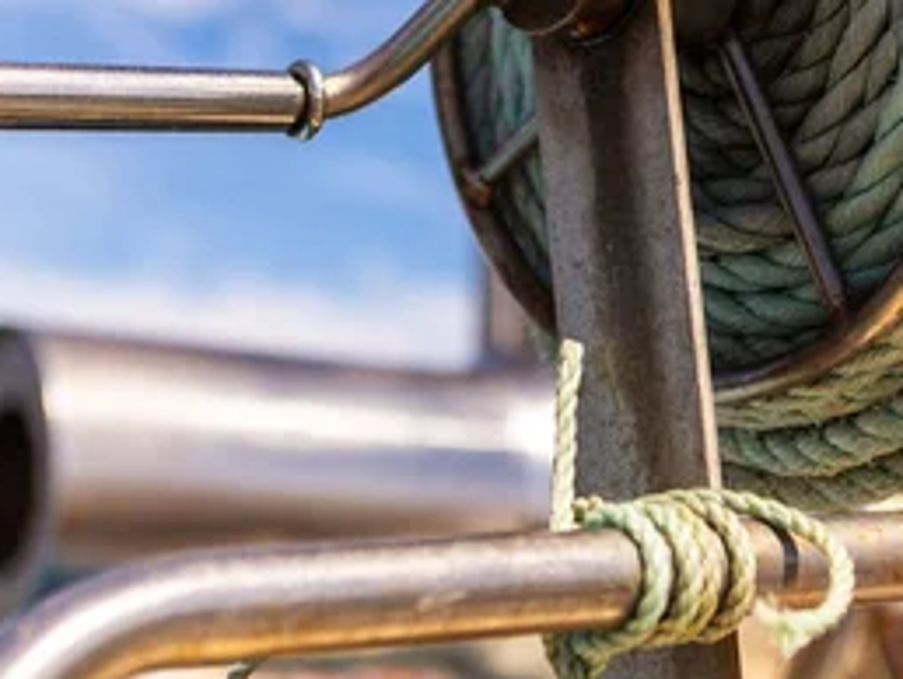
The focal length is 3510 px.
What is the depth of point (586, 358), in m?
1.599
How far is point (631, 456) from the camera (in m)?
1.568
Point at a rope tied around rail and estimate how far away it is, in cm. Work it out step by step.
Position in the image: (680, 561)
Edges: (554, 491), (820, 635)
Apparent span = √((820 − 554)² + (635 − 491)²) = 302 px
True span ≈ 12.5 cm
Distance = focal length × true span ÷ apparent span = 3510 × 12.5 ÷ 302 = 145.3 cm
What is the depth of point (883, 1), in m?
1.644
